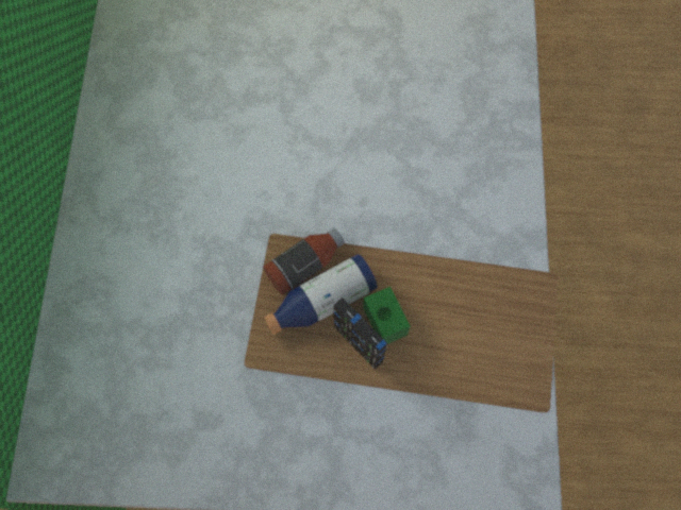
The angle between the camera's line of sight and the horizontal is 70 degrees.
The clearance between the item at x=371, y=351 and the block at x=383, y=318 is 0.015 m.
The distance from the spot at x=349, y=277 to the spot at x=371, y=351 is 0.125 m.
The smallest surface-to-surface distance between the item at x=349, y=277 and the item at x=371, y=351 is 0.011 m.
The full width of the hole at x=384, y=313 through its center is 0.022 m.
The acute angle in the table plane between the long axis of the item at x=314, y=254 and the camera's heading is 54 degrees.
